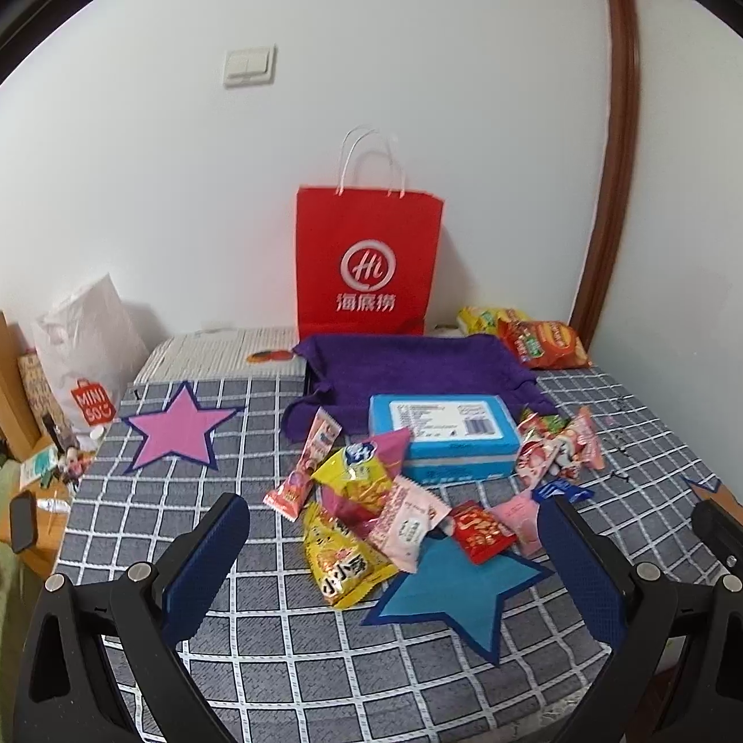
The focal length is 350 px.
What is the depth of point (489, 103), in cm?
48.4
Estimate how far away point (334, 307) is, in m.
0.565
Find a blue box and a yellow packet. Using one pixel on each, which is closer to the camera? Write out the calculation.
Blue box: pixel (464, 437), depth ≈ 35.1 cm
Yellow packet: pixel (347, 566), depth ≈ 24.2 cm
Compare the depths: 24.2 < 35.1
Closer: yellow packet
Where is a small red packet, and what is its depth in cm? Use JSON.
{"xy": [477, 532], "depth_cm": 29.7}
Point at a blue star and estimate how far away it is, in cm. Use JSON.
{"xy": [455, 591], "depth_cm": 26.0}
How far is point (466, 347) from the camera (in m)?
0.607
